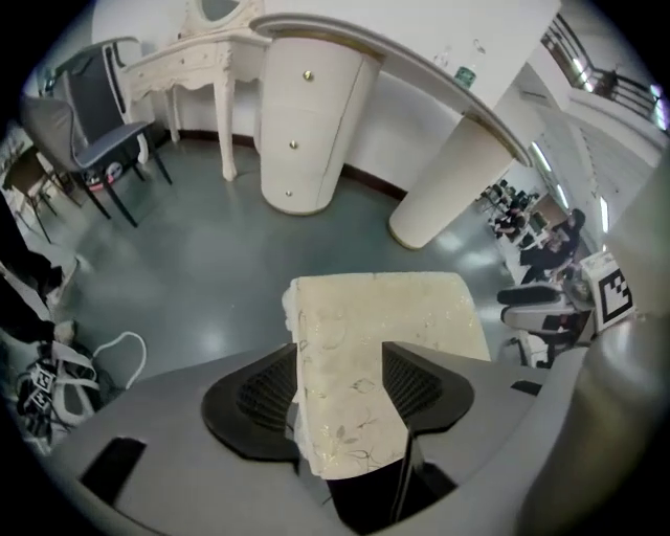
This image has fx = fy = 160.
how far away is point (211,227) from the camera in this shot
Report lengths in inches. Digits only. -> 23.6
I'd like the distance from the camera to point (321,192). Report lengths in inches. Digits only. -> 27.4
Length of the straight line joining point (465,198) and point (453,266) in inches? Digits only. -> 23.3
Camera distance of point (239,217) in inches? Digits only. -> 26.2
camera distance: point (453,266) less than point (465,198)? -> Nope.
So how far away from us is point (468,197) in this picture in inches? Digits only. -> 22.1
Give an estimate of the distance between point (411,156) and point (321,192). Report lengths in inches. Digits only. -> 27.9
